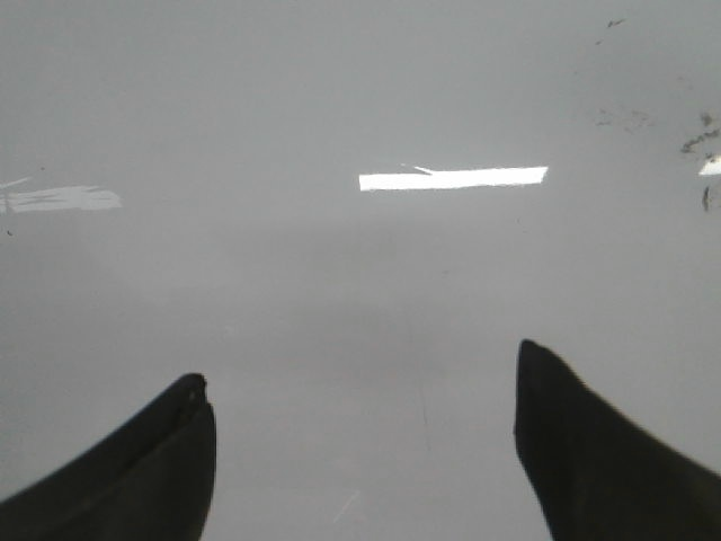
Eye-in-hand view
[INFO] sensor-to-point (309, 68) distance (cm): 35
[INFO] point (611, 461) or point (438, 90) nearer camera: point (611, 461)
[INFO] depth reading for point (670, 285) (cm): 34
[INFO] distance from camera to point (668, 178) (cm): 34
[INFO] estimated depth of point (671, 65) (cm): 33
[INFO] camera depth of point (208, 37) (cm): 36
